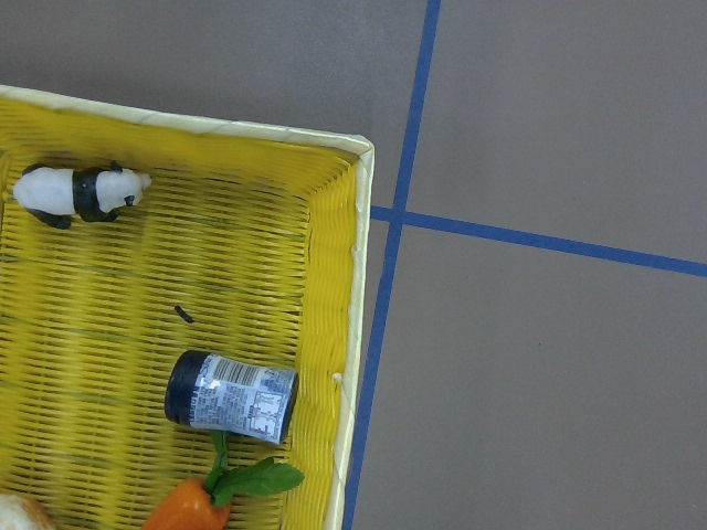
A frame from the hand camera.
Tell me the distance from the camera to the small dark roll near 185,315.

364 millimetres.

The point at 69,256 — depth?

360 millimetres.

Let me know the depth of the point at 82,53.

369 millimetres.

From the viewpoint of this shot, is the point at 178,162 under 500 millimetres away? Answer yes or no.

Yes.

